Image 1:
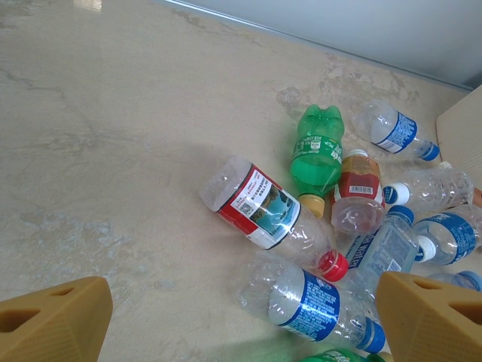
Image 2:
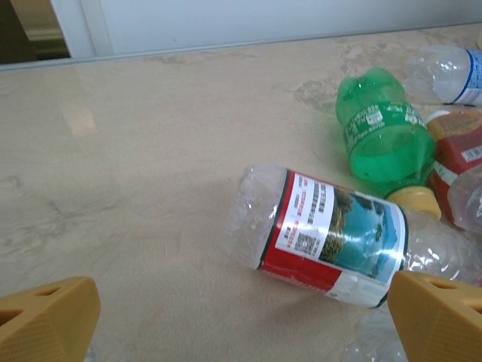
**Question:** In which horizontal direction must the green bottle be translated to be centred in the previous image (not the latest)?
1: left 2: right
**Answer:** 1

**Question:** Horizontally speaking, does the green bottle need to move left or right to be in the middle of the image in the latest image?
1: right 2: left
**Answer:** 2

